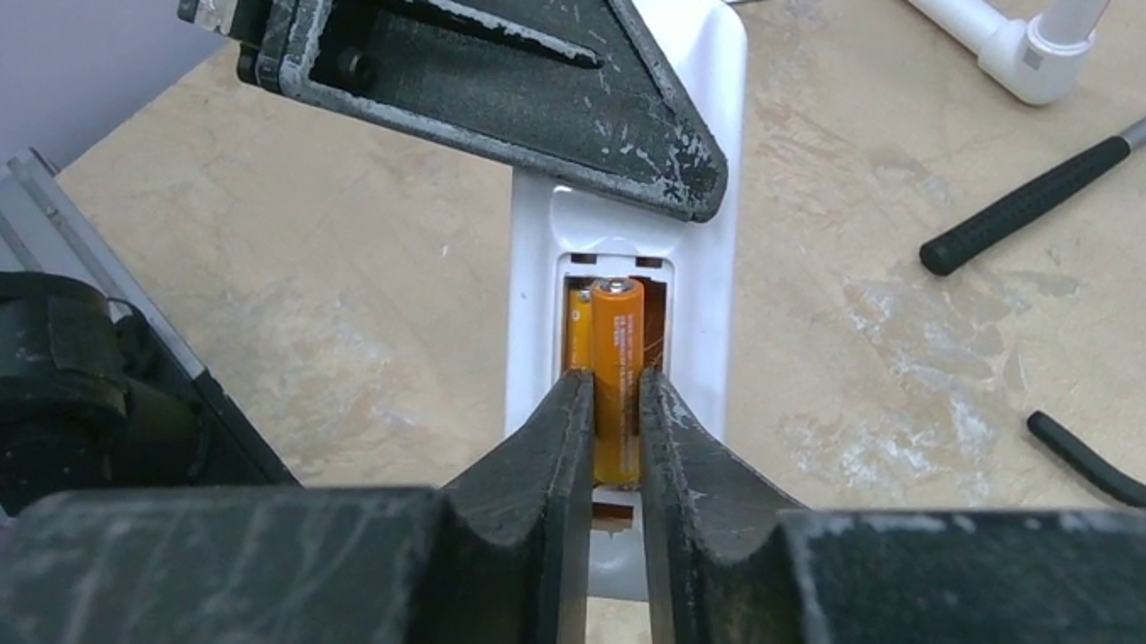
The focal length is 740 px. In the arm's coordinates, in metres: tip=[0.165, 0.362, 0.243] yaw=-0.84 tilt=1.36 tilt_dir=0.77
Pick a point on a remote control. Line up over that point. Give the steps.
Remote control: pixel (709, 66)
Where the gripper would land: (617, 389)
Gap right in the picture ≈ 0.023 m
Gap up in the picture ≈ 0.056 m
Picture right, in the arm's axes = (cos(yaw), sin(yaw)) = (cos(-0.84), sin(-0.84)) = (0.667, -0.745)
Picture up, in the arm's axes = (-sin(yaw), cos(yaw)) = (0.745, 0.667)
Move = gap right * picture right + gap up * picture up = 0.023 * (0.667, -0.745) + 0.056 * (0.745, 0.667) = (0.057, 0.020) m
Goal = tip + move = (0.165, 0.362) + (0.057, 0.020) = (0.222, 0.382) m
Length of the move = sqrt(0.057^2 + 0.020^2) = 0.060 m
Lined up already (within 0.02 m)? 0.060 >= 0.02, so no
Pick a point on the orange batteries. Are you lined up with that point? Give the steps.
Orange batteries: pixel (578, 335)
Where the gripper would land: (617, 389)
Gap right in the picture ≈ -0.008 m
Gap up in the picture ≈ 0.012 m
Picture right, in the arm's axes = (cos(yaw), sin(yaw)) = (cos(-0.84), sin(-0.84)) = (0.667, -0.745)
Picture up, in the arm's axes = (-sin(yaw), cos(yaw)) = (0.745, 0.667)
Move = gap right * picture right + gap up * picture up = -0.008 * (0.667, -0.745) + 0.012 * (0.745, 0.667) = (0.004, 0.014) m
Goal = tip + move = (0.165, 0.362) + (0.004, 0.014) = (0.169, 0.376) m
Length of the move = sqrt(0.004^2 + 0.014^2) = 0.015 m
Lined up (within 0.02 m)? 0.015 < 0.02, so yes
